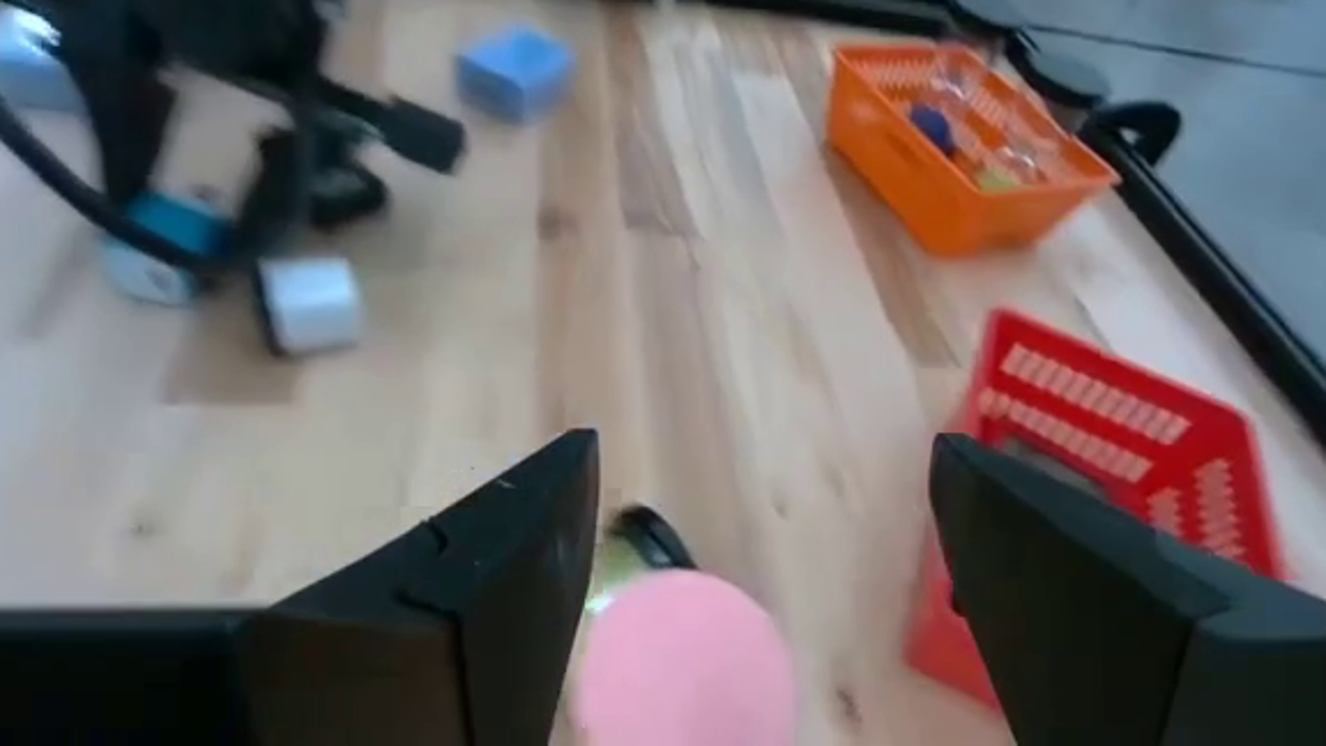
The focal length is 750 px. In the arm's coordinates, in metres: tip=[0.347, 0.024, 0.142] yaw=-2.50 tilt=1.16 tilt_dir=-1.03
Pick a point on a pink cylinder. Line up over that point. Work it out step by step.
Pink cylinder: pixel (684, 655)
Spot straight below the gripper: (689, 631)
Gap right in the picture ≈ -0.001 m
Gap up in the picture ≈ -0.004 m
Picture right, in the arm's axes = (cos(yaw), sin(yaw)) = (cos(-2.50), sin(-2.50)) = (-0.801, -0.598)
Picture up, in the arm's axes = (-sin(yaw), cos(yaw)) = (0.598, -0.801)
Move = gap right × picture right + gap up × picture up = -0.001 × (-0.801, -0.598) + (-0.004) × (0.598, -0.801) = (-0.002, 0.004) m
Goal = tip + move = (0.347, 0.024) + (-0.002, 0.004) = (0.345, 0.028) m
Length of the move = √((-0.002)² + 0.004²) = 0.004 m
Lined up before moving (within 0.02 m)? 0.004 < 0.02, so yes
